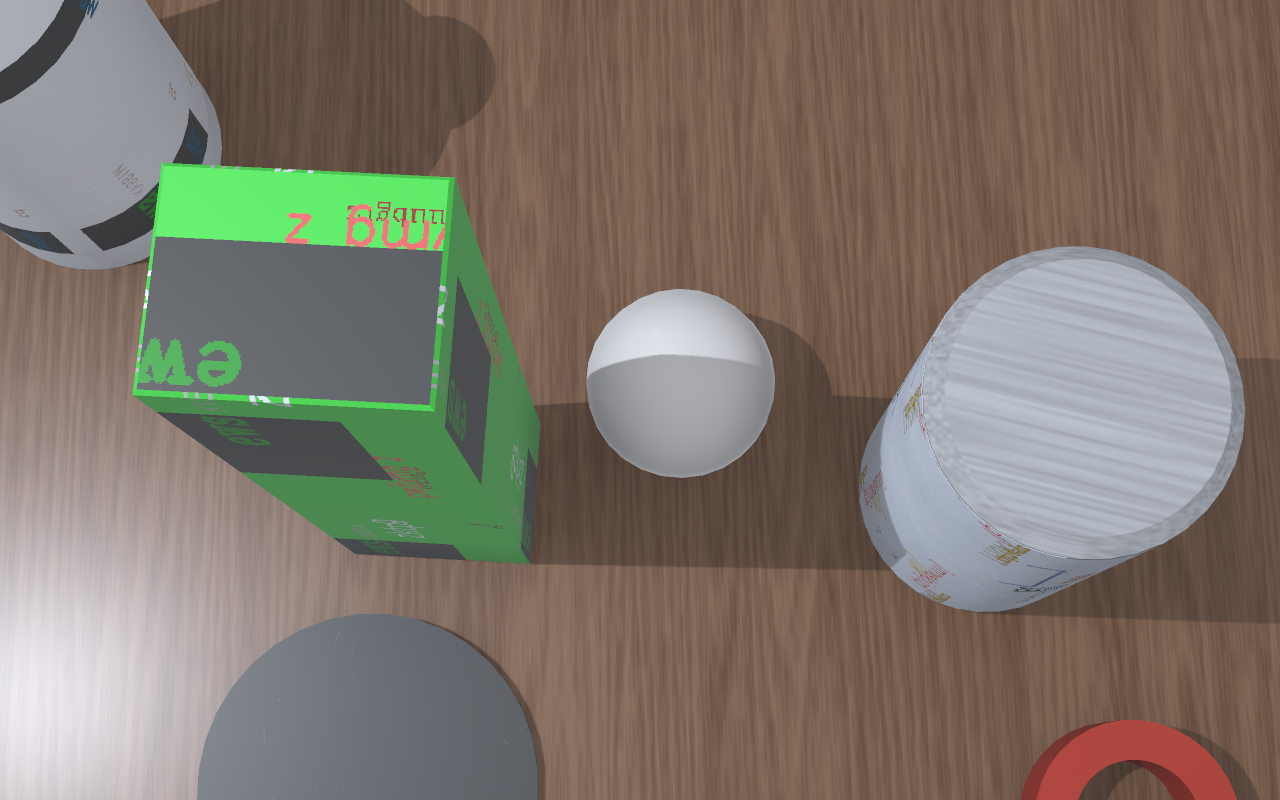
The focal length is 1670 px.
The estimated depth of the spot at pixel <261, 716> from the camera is 17.5 inches.
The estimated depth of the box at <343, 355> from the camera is 10.4 inches.
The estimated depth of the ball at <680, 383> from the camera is 16.4 inches.
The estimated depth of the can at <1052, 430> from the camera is 13.3 inches.
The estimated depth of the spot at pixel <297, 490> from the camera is 13.8 inches.
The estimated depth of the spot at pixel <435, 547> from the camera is 17.0 inches.
